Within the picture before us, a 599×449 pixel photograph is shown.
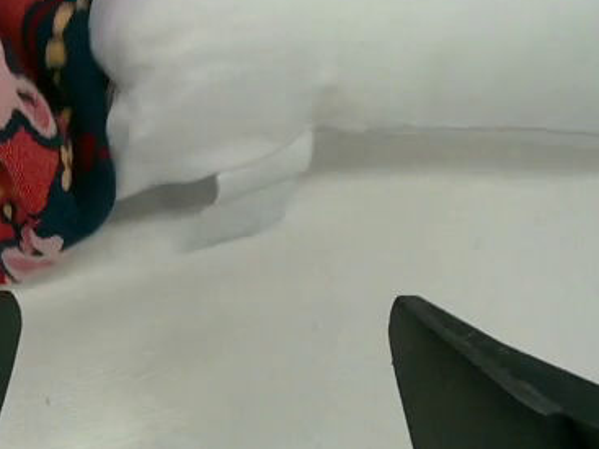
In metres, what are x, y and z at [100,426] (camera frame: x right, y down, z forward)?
(-0.109, 0.111, 0.339)

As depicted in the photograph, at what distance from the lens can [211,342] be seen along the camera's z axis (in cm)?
36.5

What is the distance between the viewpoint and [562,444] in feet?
0.26

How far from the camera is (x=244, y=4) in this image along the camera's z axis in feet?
0.69

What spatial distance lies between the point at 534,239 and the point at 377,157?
5.22 inches

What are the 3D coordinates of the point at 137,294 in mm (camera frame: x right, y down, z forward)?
(-91, 39, 350)

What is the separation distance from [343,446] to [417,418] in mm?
283

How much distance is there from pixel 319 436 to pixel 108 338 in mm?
143

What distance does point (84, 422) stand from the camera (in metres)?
0.34

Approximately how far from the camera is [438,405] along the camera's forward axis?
0.395 ft

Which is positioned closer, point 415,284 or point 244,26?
point 244,26

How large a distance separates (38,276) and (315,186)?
0.17 m

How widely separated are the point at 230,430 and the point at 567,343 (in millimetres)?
250

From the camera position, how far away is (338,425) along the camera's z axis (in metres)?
0.40

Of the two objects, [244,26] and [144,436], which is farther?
[144,436]

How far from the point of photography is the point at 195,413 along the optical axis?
1.181ft

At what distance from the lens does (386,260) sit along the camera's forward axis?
41.3 cm

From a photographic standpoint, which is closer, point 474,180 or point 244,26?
point 244,26

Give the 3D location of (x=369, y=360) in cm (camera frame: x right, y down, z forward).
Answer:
(4.3, 8.5, 40.5)

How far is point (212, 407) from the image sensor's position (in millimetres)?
364

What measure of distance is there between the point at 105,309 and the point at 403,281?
0.619 feet
